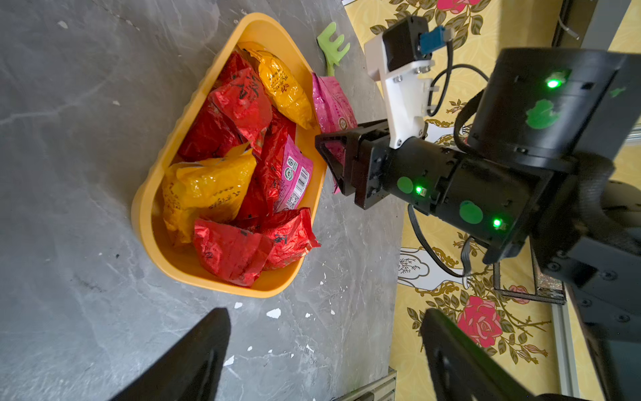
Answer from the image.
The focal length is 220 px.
The left-right offset of the red bag seen at (x=232, y=251) with respect to the end effector is seven centimetres left.
Measured along the approach axis, the fingertips are short of the red bag seen at (x=232, y=251) by seven centimetres.
